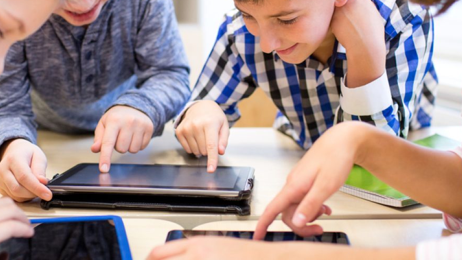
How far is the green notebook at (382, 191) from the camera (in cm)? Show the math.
Edges: (341, 191), (460, 142)
True span ≈ 18.6 cm
Span in the image = √((460 − 341)² + (191 − 142)²) = 129 px
Focal length ≈ 590 px
Depth = focal length × true span ÷ span in the image = 590 × 18.6 ÷ 129 = 85.1 cm
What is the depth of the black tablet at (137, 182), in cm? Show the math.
Edges: (50, 179), (252, 185)
True span ≈ 29.1 cm
Span in the image = √((252 − 50)² + (185 − 179)²) = 202 px
Depth = focal length × true span ÷ span in the image = 590 × 29.1 ÷ 202 = 85.0 cm
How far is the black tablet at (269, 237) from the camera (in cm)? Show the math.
Edges: (167, 234), (348, 238)
True span ≈ 20.5 cm
Span in the image = √((348 − 167)² + (238 − 234)²) = 181 px
Depth = focal length × true span ÷ span in the image = 590 × 20.5 ÷ 181 = 66.8 cm
